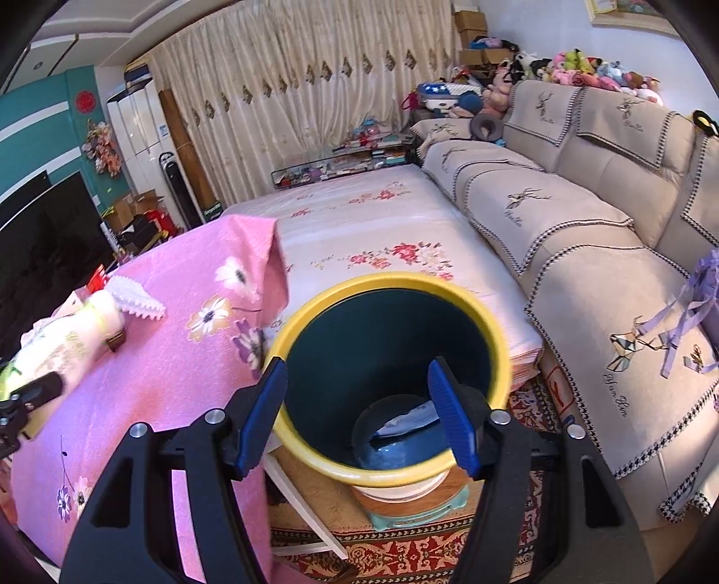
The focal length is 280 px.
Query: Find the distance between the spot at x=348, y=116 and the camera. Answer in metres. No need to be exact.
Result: 2.2 metres
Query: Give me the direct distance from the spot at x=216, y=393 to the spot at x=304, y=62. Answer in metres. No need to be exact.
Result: 2.7 metres
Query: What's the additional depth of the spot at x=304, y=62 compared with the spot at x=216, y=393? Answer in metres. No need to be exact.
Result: 1.6 metres
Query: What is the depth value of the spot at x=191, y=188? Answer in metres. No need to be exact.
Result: 2.1 metres
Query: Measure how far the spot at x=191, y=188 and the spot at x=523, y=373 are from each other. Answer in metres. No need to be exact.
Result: 2.8 metres
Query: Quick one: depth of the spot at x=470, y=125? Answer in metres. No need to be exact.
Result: 1.5 metres
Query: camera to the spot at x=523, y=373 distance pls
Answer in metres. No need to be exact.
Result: 0.7 metres
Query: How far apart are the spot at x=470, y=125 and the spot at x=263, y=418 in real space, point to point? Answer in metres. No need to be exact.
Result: 2.0 metres
